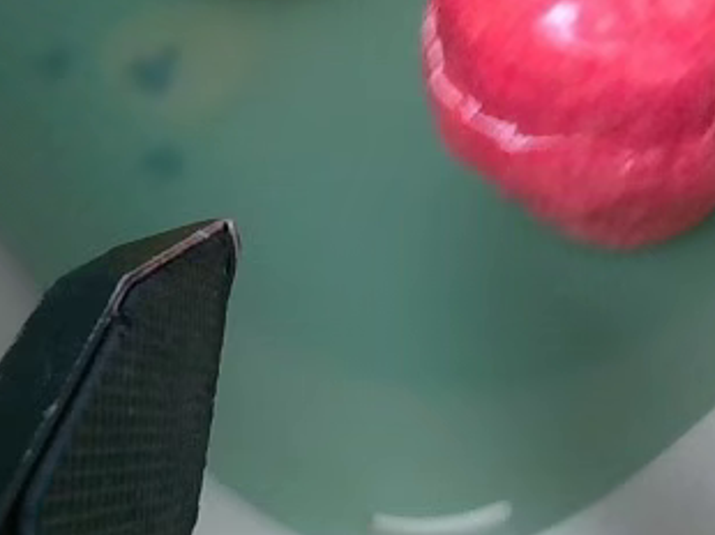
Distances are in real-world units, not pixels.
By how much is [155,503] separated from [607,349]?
0.386ft

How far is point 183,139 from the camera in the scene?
22.6cm

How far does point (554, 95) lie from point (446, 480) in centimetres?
7.5

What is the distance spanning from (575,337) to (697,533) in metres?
0.043

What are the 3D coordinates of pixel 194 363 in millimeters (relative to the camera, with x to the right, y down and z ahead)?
(-15, 9, 90)

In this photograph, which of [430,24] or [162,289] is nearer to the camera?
[162,289]

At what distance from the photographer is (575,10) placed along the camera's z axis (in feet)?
0.463

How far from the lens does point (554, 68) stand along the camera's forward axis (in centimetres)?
14.3

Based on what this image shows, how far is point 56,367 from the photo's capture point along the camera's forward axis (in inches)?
2.72

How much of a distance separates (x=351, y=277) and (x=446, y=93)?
5.1 cm

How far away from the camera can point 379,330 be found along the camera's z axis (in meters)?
0.191

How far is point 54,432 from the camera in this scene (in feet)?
0.214

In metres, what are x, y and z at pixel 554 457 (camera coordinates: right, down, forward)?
(0.037, 0.036, 0.171)

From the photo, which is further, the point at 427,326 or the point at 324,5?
the point at 324,5

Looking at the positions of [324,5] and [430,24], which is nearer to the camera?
[430,24]

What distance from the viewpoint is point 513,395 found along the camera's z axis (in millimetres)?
178

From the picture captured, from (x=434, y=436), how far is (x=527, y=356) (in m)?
0.024

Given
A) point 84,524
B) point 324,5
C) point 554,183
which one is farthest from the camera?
point 324,5

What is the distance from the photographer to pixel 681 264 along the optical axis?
180mm

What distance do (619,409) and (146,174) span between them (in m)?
0.123

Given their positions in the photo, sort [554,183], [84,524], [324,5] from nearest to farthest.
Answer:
[84,524] → [554,183] → [324,5]

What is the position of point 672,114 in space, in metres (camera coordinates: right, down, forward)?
(0.051, -0.025, 0.142)

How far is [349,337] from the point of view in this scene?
192mm
